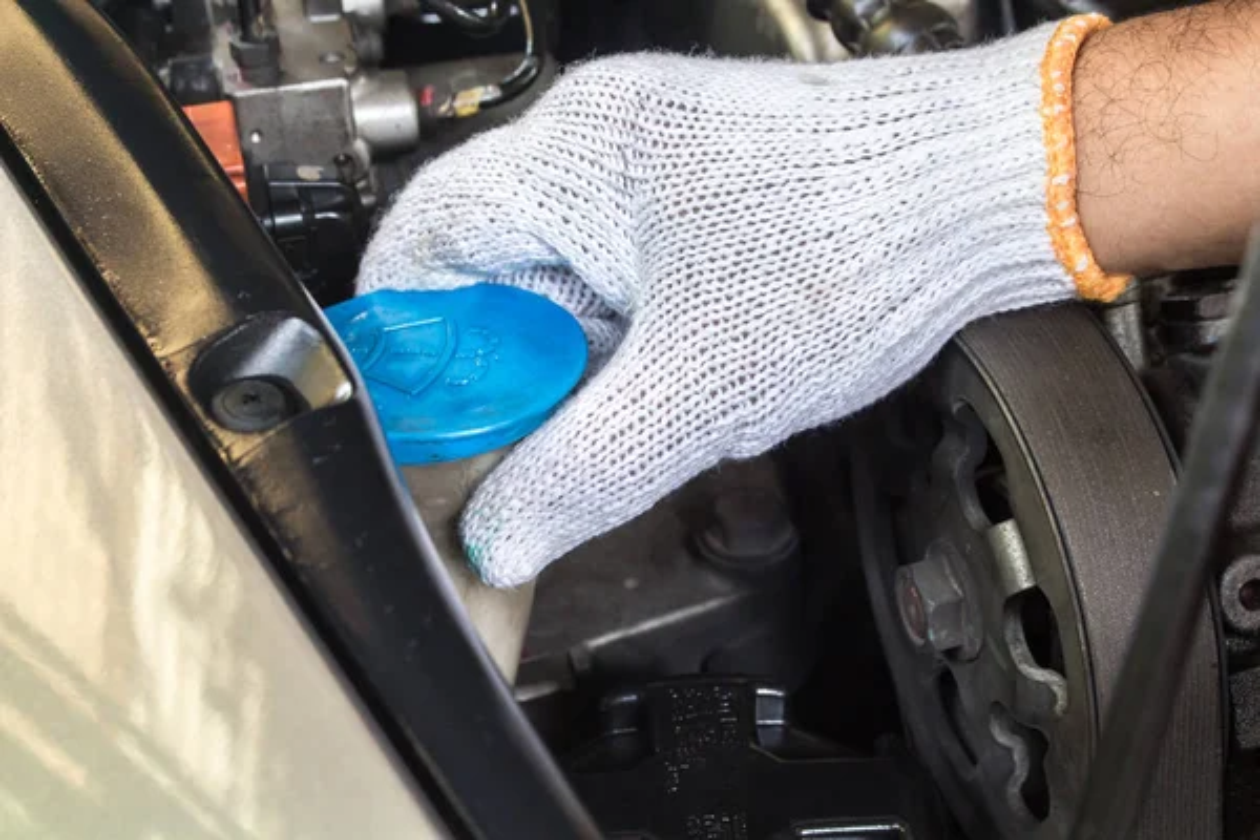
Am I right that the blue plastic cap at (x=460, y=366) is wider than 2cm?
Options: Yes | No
Yes
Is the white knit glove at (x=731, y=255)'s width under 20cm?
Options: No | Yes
Yes
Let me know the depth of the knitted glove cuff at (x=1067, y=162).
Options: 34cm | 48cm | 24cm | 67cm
48cm
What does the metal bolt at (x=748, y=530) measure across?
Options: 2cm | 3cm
3cm
